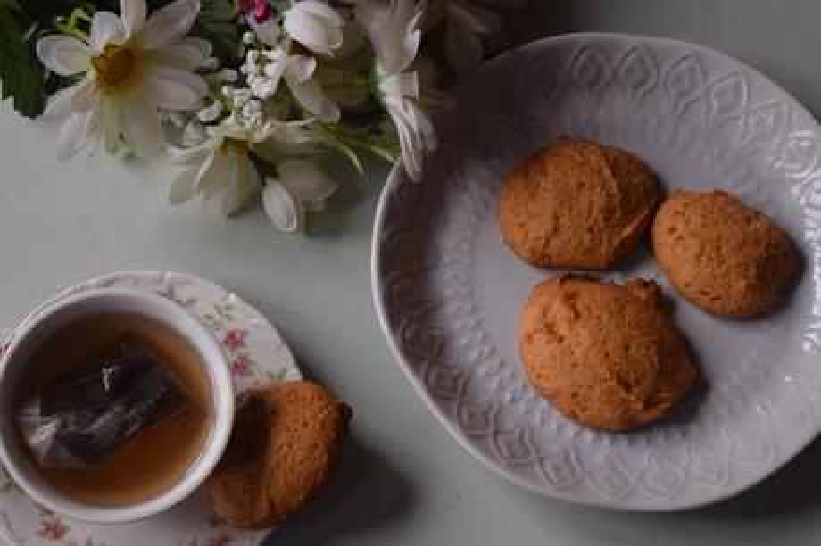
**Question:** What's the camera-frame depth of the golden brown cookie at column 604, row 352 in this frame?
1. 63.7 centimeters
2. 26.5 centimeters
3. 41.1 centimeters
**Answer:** 1

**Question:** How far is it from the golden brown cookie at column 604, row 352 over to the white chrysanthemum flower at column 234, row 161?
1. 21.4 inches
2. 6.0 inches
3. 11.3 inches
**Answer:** 2

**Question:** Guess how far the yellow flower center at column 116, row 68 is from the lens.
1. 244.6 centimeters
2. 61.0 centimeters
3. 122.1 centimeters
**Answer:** 2

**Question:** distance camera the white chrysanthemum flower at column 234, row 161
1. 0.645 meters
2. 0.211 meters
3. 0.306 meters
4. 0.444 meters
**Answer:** 1

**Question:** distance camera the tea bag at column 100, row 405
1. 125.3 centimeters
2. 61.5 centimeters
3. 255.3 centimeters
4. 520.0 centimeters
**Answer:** 2

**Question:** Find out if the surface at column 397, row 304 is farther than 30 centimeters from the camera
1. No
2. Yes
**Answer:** 2

